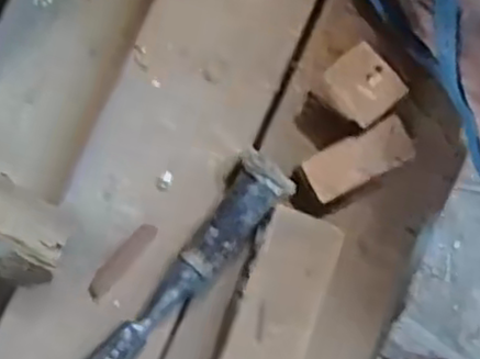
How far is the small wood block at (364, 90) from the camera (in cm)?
60.2
